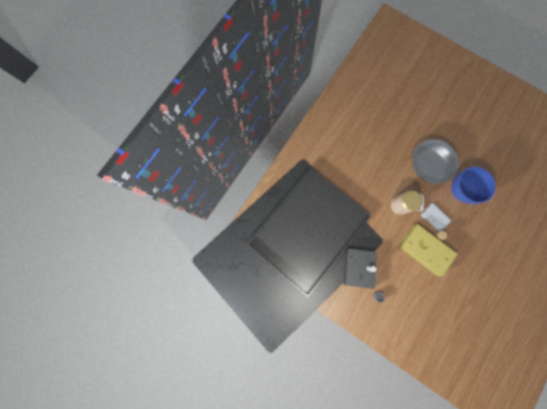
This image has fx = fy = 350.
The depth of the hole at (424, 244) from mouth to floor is 10 mm.
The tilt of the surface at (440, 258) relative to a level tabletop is 1 deg.
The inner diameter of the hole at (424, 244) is 35 mm.
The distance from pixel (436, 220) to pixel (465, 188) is 163 mm.
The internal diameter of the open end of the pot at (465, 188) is 114 mm.
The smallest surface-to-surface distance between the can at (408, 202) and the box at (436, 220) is 45 mm.
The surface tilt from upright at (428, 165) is 90 deg.
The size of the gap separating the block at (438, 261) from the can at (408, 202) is 47 mm.
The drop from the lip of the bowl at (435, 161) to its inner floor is 41 mm.
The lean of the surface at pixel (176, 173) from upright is 0 deg.
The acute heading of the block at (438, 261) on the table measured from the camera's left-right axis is 39 deg.
